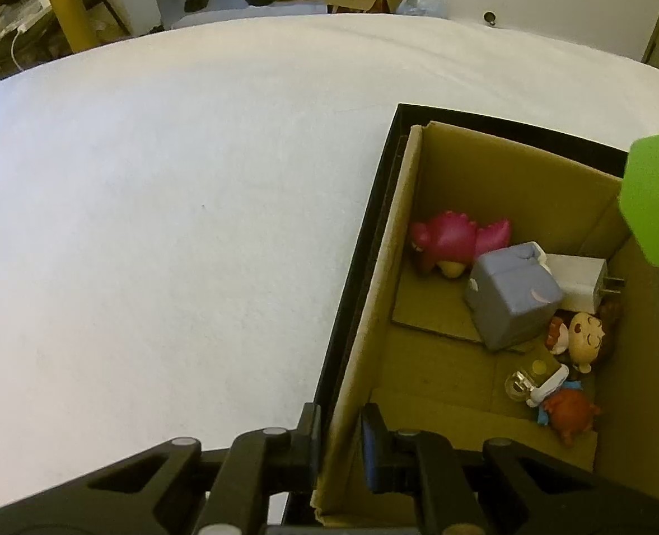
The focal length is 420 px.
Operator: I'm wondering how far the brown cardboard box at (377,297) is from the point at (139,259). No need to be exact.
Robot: 23 cm
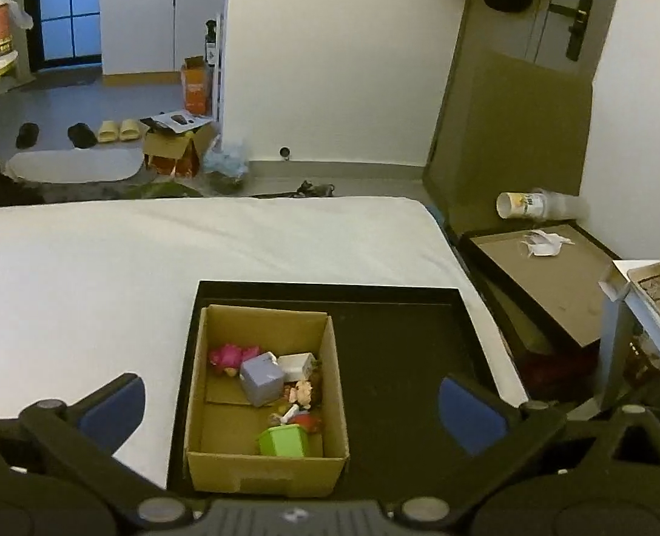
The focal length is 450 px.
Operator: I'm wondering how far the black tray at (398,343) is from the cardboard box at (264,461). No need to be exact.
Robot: 32 cm
